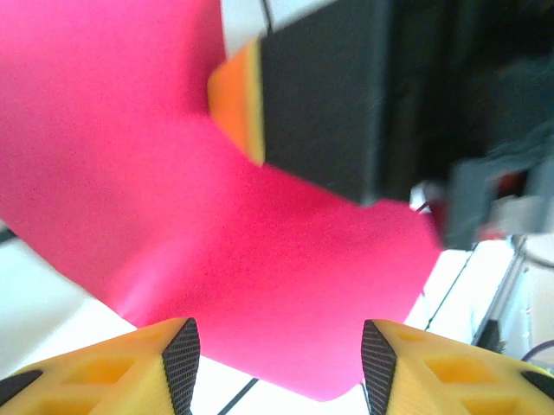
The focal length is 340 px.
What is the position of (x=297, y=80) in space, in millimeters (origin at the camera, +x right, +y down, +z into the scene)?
(6, -35, 92)

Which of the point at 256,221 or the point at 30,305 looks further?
the point at 256,221

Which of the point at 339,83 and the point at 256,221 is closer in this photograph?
the point at 339,83

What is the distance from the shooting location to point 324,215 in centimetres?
17.7

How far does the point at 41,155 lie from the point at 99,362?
6.0 centimetres

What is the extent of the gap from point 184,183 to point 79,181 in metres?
0.04

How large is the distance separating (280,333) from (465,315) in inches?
11.11

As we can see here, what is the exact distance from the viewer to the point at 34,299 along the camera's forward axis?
0.09 metres

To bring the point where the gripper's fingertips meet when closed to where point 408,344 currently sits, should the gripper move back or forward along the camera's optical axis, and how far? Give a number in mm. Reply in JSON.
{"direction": "back", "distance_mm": 20}

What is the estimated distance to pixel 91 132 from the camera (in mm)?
102

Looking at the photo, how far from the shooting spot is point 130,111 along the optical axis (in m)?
0.11

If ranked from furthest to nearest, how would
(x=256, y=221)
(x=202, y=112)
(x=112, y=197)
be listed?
1. (x=256, y=221)
2. (x=202, y=112)
3. (x=112, y=197)

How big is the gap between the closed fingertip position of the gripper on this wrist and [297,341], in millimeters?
83

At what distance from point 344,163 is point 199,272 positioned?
70 mm

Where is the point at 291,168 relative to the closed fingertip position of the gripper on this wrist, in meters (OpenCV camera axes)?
(0.003, -0.047, 0.009)

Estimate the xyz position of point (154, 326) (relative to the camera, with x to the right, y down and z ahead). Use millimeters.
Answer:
(-30, 29, 84)

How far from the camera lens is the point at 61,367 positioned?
65 mm

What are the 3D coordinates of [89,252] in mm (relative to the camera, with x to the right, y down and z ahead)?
(-57, 13, 104)

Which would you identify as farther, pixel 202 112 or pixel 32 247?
pixel 202 112

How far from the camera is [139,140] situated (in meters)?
0.11

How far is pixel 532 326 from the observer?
61.2cm

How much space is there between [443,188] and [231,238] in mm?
84

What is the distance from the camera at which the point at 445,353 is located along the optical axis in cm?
7.0

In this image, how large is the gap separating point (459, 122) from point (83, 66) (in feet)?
0.34

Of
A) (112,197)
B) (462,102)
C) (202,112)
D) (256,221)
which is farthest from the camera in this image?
(256,221)

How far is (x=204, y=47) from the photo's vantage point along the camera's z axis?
128 mm

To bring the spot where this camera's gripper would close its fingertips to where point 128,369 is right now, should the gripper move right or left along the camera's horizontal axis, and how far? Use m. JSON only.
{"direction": "left", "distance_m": 0.030}
